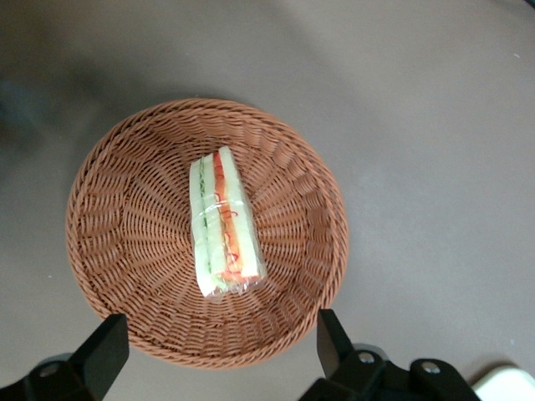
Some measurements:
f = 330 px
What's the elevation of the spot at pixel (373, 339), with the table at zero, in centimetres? about 0.0 cm
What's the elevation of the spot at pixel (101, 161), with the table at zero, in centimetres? about 5.2 cm
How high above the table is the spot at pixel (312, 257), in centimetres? about 2.5 cm
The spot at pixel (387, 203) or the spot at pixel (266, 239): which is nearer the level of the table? the spot at pixel (387, 203)
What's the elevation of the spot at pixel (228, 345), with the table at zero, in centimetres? about 4.3 cm
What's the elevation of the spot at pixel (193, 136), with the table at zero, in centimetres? about 1.7 cm
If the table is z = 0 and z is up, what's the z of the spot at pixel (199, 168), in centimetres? about 3.9 cm
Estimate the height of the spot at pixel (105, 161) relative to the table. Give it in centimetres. about 5.1 cm
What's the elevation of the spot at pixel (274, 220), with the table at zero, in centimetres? about 1.9 cm
